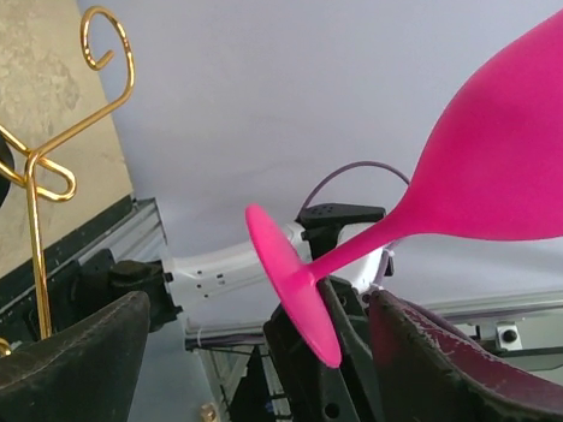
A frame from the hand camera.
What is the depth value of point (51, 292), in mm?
Maybe 596 millimeters.

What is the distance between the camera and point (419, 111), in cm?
Depth: 76.1 centimeters.

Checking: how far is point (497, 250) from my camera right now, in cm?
80.0 centimeters.

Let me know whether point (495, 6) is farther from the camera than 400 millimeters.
Yep

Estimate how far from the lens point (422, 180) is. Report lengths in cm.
17.8 centimeters from the camera.

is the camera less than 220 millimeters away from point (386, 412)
Yep

